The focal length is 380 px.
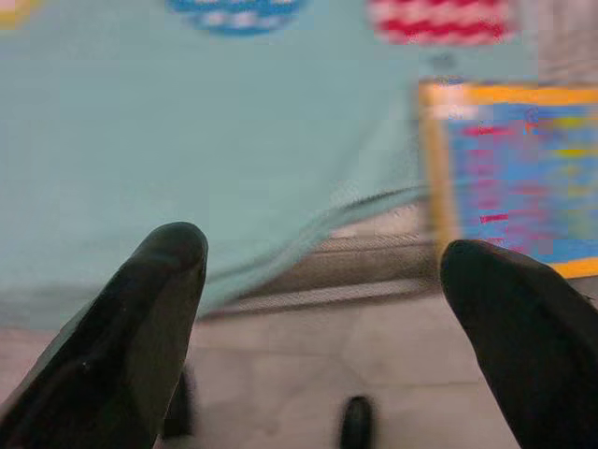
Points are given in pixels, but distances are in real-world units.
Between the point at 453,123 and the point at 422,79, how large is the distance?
0.045m

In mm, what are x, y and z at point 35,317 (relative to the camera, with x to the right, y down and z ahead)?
(-169, 57, 236)

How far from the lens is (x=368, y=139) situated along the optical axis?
0.932 ft

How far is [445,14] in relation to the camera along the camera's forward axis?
320 millimetres

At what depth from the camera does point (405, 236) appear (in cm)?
28.3

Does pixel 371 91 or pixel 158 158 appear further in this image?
pixel 371 91

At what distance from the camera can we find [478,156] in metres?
0.292

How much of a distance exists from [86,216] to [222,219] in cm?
8.7

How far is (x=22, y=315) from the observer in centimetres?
23.5

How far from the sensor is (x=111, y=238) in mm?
244

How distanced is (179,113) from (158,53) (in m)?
0.048

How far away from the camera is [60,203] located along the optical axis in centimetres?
24.5

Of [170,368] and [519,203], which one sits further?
[519,203]

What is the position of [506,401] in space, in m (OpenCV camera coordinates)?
(0.040, 0.035, 0.076)

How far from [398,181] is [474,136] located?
0.243 feet

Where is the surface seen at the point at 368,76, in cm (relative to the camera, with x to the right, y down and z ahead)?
(5.0, -11.8, 29.9)

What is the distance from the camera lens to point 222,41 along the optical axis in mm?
282

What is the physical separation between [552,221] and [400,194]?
0.413 feet

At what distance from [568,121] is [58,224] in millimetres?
393

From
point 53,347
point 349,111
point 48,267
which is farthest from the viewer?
point 349,111

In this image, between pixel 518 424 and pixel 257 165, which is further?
pixel 257 165

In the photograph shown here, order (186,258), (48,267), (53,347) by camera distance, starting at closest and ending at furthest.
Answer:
(53,347)
(186,258)
(48,267)

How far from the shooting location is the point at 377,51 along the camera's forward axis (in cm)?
30.4
